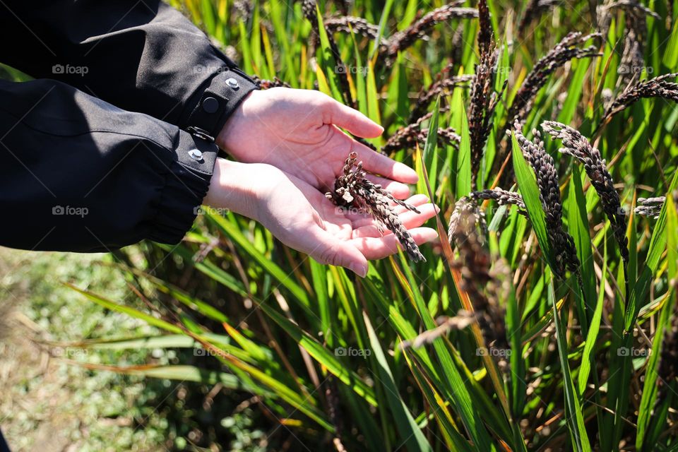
[request] I want to know how far the jacket cuff at 183,188 is from the camera.
(A) 117.9 cm
(B) 54.2 cm
(C) 11.5 cm
(D) 24.9 cm
[reply] (B) 54.2 cm
